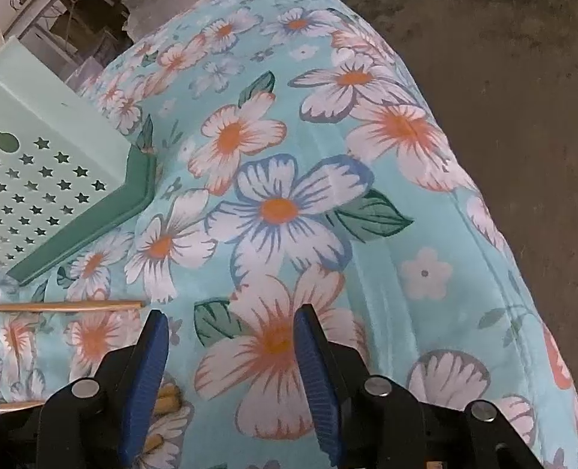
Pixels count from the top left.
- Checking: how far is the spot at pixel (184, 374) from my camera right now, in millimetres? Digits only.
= 149
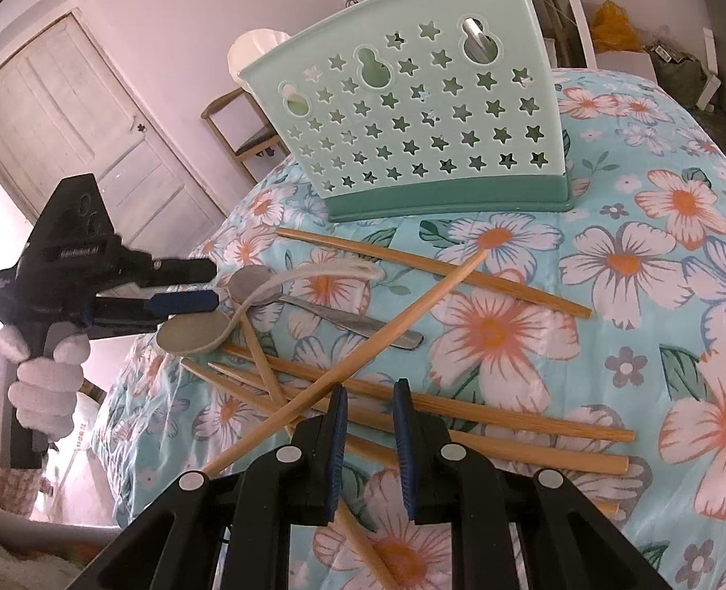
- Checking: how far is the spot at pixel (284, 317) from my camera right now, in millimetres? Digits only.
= 194
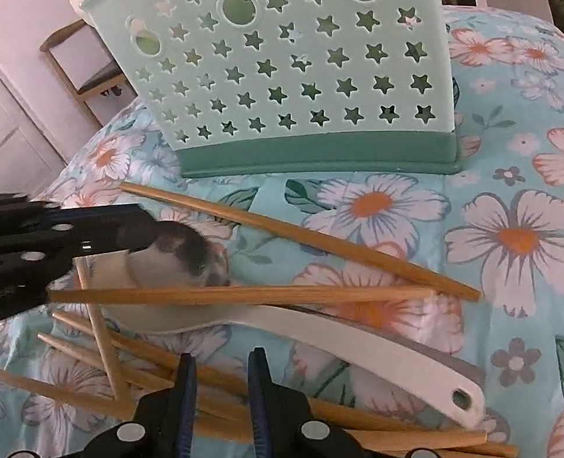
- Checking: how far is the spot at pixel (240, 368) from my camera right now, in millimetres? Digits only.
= 130
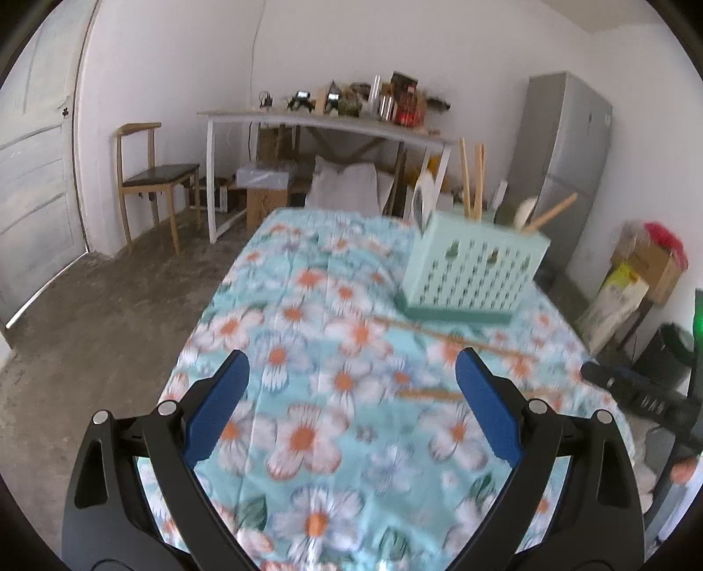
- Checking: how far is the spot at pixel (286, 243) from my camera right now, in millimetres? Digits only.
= 435
